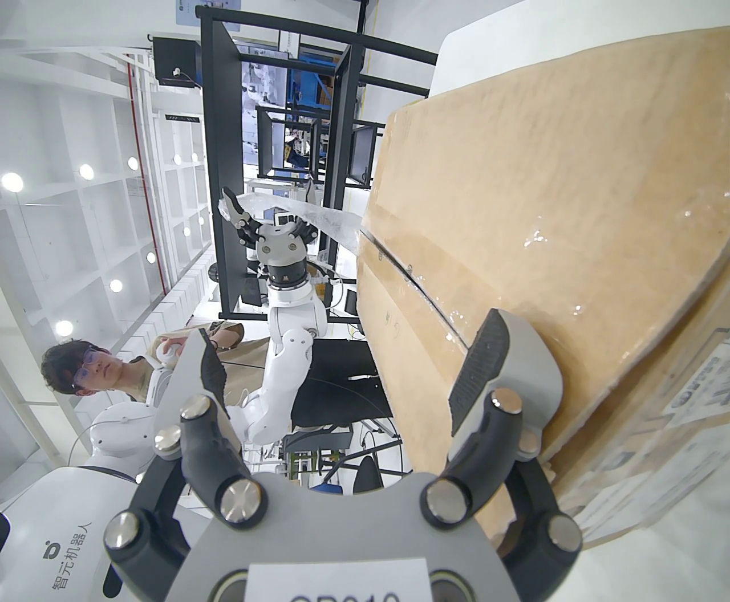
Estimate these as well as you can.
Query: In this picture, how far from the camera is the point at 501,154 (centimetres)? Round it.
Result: 11 cm
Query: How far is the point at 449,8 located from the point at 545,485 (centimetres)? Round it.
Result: 211 cm
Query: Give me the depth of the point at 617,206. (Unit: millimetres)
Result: 70 mm
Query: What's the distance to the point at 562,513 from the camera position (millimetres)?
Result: 60 mm
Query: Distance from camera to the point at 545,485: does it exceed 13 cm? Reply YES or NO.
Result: NO
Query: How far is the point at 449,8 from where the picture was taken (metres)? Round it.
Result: 1.35 m
